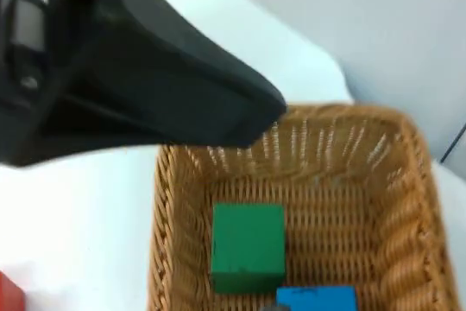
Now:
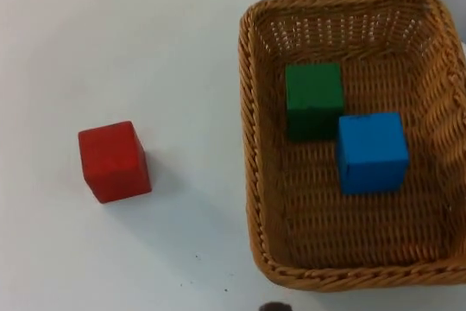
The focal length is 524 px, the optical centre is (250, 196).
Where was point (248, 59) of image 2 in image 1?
[166, 191]
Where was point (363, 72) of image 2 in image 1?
[316, 198]
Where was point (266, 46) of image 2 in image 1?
[195, 162]
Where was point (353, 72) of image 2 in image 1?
[303, 198]
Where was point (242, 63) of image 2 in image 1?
[157, 198]
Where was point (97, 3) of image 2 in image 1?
out of view
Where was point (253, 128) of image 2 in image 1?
[161, 300]
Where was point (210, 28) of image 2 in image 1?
hidden
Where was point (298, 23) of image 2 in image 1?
hidden
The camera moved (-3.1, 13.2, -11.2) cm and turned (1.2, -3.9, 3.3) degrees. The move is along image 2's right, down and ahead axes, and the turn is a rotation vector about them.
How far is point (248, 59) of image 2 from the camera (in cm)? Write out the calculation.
In image 1: (166, 191)
Lens distortion: small
Corrected for the turn = (166, 191) rotated by (-1.2, 3.9, -3.3) degrees = (202, 206)
Parallax in y = 206 - 59 = 147 px
Pixels from centre = 206 - 196 = 10 px
Depth = (focal length · move down - pixels from centre · move ahead) / parallax = (524 · 13.2 - 10 · (-11.2)) / 147 = (6916.8 - (-112)) / 147 = 7028.8 / 147 = 47.8 cm
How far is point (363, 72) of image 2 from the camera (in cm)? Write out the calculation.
In image 1: (316, 198)
Lens distortion: small
Corrected for the turn = (316, 198) rotated by (-1.2, 3.9, -3.3) degrees = (353, 204)
Parallax in y = 204 - 72 = 132 px
Pixels from centre = 204 - 196 = 8 px
Depth = (focal length · move down - pixels from centre · move ahead) / parallax = (524 · 13.2 - 8 · (-11.2)) / 132 = (6916.8 - (-89.6)) / 132 = 7006.4 / 132 = 53.1 cm
